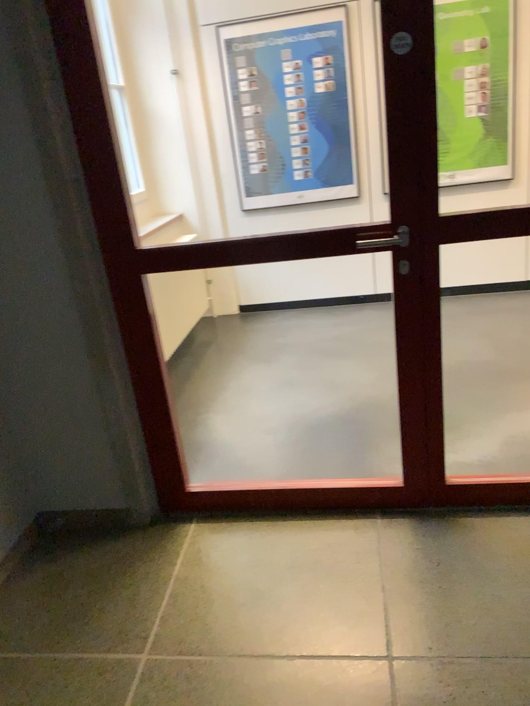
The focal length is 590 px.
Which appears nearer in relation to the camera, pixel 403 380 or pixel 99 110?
pixel 99 110

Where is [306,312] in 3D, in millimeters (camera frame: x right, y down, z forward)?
(340, -268, 4684)

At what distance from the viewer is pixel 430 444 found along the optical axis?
7.05 feet

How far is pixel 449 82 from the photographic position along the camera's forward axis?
407cm

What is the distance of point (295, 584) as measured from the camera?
195 centimetres

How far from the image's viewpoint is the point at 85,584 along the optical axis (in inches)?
81.8

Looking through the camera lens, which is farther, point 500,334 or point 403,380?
point 500,334

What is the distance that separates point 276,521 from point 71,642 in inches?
32.4

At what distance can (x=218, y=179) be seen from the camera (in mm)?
4531

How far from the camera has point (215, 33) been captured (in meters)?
4.15

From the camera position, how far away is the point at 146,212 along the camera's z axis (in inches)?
184

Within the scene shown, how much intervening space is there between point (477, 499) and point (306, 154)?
2999 mm

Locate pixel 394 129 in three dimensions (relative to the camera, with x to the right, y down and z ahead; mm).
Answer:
(402, -662, 1805)

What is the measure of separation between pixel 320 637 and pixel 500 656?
495mm

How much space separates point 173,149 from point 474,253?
8.07 feet

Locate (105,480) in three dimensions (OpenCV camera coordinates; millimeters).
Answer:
(-634, 537, 2346)

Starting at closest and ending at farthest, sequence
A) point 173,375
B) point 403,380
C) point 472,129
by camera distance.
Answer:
point 403,380, point 173,375, point 472,129

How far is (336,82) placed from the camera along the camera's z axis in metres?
4.18

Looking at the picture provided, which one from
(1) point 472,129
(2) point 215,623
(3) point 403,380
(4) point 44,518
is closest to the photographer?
(2) point 215,623

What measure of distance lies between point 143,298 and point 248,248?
457mm

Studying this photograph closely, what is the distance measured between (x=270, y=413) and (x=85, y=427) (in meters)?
1.15

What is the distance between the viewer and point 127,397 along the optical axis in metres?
2.21
